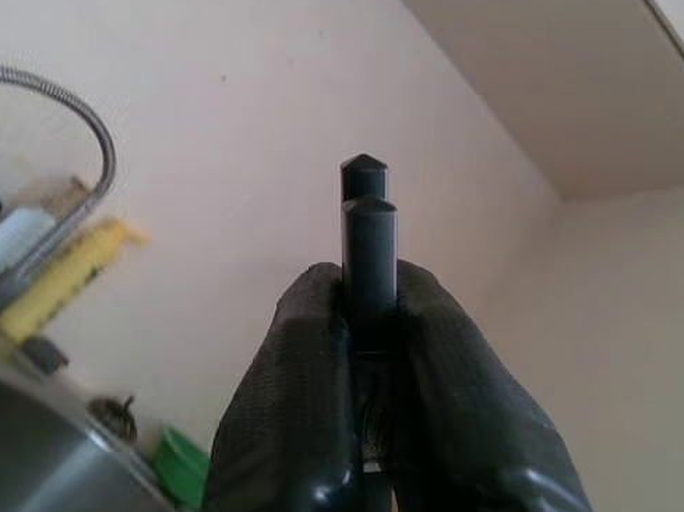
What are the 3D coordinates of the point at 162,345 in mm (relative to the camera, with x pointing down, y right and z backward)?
(116, -234, -721)

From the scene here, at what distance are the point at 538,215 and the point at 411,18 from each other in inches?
15.04

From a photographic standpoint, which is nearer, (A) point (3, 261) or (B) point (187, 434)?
(A) point (3, 261)

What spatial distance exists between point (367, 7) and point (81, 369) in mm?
654

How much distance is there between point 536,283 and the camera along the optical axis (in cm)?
85.0

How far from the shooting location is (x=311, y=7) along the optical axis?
81.4cm

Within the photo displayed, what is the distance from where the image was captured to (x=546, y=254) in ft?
2.899

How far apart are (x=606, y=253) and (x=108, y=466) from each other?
700 mm

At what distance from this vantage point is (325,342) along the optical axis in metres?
0.070

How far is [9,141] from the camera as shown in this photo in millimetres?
645

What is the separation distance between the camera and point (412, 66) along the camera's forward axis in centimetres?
87.1

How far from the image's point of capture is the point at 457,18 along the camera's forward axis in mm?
824

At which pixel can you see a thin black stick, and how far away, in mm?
[367,216], 80 mm

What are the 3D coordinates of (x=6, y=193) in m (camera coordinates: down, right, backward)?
(-0.076, -0.402, -0.645)

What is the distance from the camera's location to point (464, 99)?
0.904 meters

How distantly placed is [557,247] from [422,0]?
427 millimetres

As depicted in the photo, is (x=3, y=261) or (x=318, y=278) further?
(x=3, y=261)

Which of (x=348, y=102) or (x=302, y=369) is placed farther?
(x=348, y=102)
